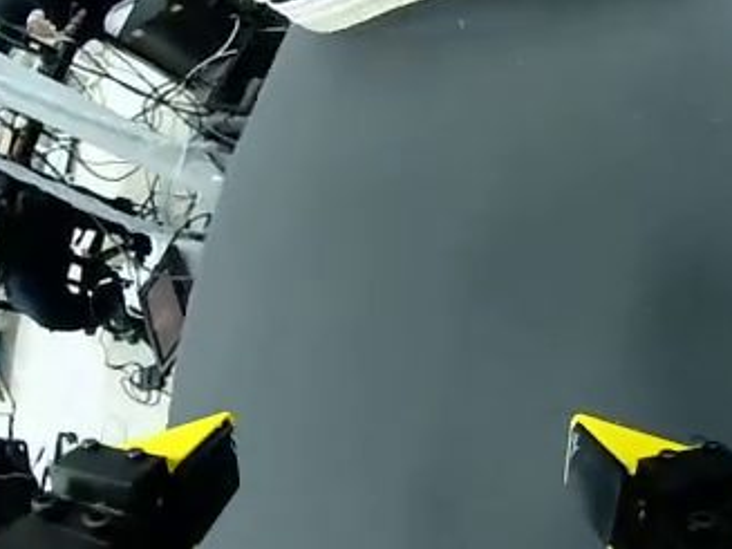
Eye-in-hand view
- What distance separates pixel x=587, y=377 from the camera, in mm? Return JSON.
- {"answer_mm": 167}
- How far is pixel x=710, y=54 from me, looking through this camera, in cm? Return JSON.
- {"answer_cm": 15.5}
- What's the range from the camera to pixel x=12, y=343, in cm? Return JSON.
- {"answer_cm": 302.8}
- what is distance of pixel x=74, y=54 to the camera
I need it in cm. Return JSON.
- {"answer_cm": 108.3}
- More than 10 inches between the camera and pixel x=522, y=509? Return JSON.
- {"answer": false}
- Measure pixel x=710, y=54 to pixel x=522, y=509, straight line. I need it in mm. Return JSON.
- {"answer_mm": 218}
